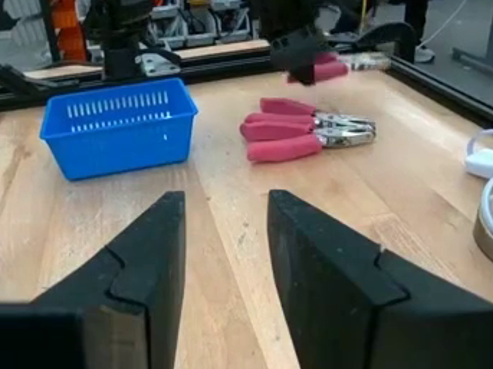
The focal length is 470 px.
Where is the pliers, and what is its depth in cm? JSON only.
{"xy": [288, 132], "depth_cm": 48.8}
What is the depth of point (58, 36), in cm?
267.5
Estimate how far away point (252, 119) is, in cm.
50.9
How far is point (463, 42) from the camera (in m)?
3.20
